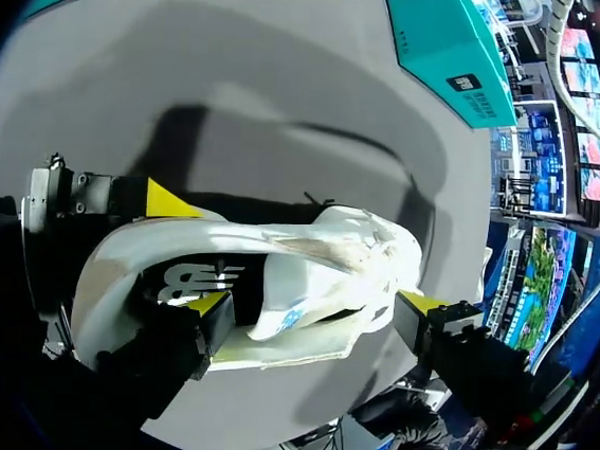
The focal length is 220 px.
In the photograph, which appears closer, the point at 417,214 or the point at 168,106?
the point at 168,106

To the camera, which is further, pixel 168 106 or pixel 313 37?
pixel 313 37

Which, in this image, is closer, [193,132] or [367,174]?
[193,132]

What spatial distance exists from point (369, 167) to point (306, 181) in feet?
0.285

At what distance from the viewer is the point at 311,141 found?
200 millimetres

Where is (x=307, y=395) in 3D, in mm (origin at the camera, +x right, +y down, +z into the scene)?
(6, 236, 245)

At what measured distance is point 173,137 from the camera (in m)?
0.141

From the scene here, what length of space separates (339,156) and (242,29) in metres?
0.165

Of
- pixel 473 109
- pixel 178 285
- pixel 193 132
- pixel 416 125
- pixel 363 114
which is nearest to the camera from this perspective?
pixel 178 285

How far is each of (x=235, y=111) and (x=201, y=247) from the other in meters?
0.123

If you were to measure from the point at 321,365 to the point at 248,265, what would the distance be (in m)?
0.192

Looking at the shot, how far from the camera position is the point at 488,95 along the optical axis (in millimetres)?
248

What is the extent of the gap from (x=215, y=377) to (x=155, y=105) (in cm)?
25.1

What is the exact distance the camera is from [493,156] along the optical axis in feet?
10.971

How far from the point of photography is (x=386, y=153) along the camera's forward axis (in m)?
0.254

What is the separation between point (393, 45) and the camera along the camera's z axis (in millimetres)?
243

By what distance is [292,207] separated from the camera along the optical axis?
0.656 feet

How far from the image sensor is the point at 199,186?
158mm

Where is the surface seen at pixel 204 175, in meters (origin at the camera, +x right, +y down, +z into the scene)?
(-0.073, -0.037, 0.158)

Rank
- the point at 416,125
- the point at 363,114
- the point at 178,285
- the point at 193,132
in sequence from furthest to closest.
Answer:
1. the point at 416,125
2. the point at 363,114
3. the point at 193,132
4. the point at 178,285

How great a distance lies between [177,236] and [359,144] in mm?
207

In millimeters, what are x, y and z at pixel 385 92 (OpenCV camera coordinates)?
(111, -174, 243)

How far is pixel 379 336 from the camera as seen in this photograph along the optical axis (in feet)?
0.988
